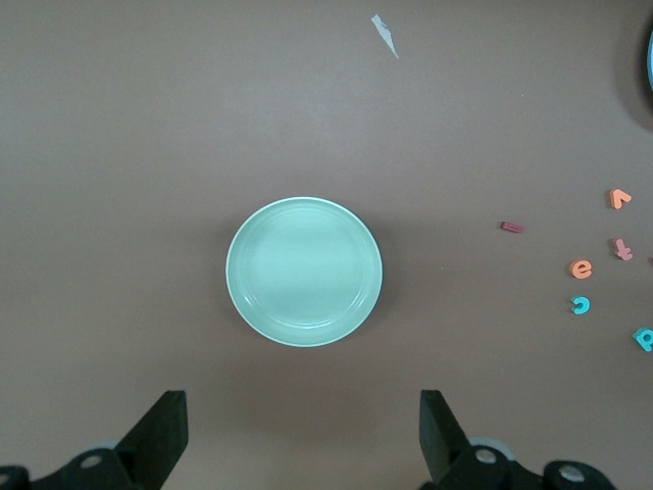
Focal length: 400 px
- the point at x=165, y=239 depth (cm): 51.1
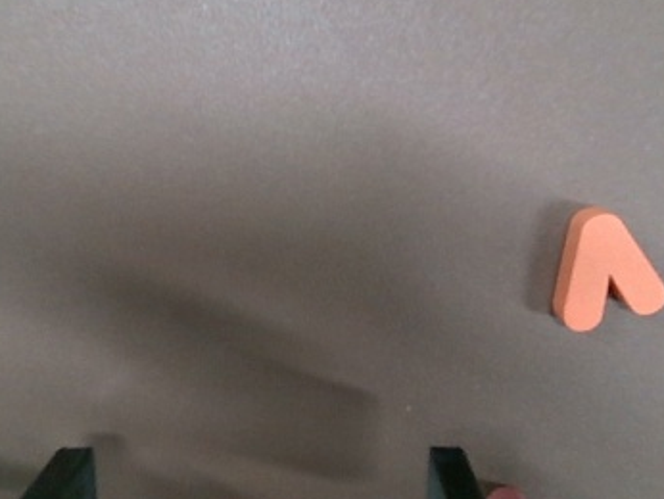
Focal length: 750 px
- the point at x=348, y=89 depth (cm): 15.0
